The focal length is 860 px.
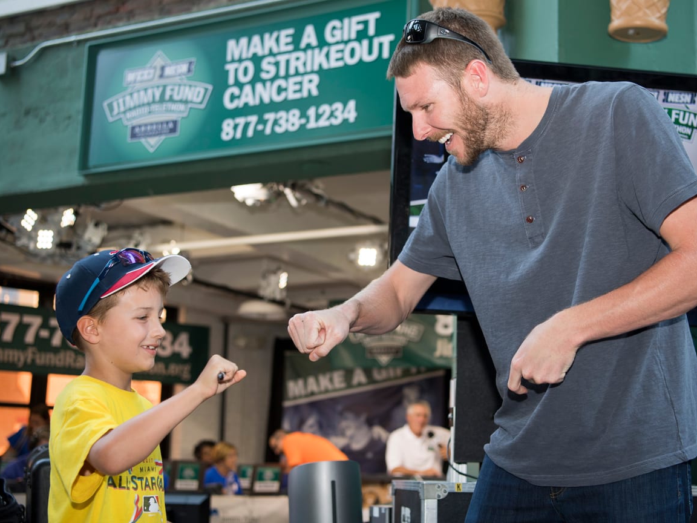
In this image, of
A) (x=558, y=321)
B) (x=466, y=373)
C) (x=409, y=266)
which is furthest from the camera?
(x=466, y=373)

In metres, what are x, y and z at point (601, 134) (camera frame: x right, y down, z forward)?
(0.44, -0.22, 1.50)

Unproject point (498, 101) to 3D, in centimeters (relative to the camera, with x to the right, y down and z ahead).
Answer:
(29, -30, 164)

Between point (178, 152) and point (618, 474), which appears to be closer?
point (618, 474)

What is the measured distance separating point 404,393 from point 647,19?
1124cm

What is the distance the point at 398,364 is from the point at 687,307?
9.27m

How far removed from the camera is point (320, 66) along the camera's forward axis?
454 cm

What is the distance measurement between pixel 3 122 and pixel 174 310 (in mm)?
8388

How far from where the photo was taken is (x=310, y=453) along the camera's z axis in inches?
148

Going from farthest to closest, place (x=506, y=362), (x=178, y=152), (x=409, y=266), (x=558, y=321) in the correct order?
1. (x=178, y=152)
2. (x=409, y=266)
3. (x=506, y=362)
4. (x=558, y=321)

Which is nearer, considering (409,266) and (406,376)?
(409,266)

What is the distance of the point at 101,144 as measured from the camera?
17.1 ft

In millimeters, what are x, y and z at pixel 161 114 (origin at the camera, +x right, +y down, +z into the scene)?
(-1096, -866, 5065)

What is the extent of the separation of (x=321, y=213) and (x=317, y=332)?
7630 mm

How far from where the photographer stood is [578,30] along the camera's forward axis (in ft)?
11.0

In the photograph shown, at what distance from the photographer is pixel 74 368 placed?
34.5 ft

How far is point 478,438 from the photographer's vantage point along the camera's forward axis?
262cm

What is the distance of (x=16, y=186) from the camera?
555 centimetres

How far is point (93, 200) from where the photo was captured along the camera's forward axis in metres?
5.70

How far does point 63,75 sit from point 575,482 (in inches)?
191

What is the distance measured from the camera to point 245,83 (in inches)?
189

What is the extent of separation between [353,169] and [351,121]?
43cm

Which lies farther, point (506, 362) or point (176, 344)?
point (176, 344)
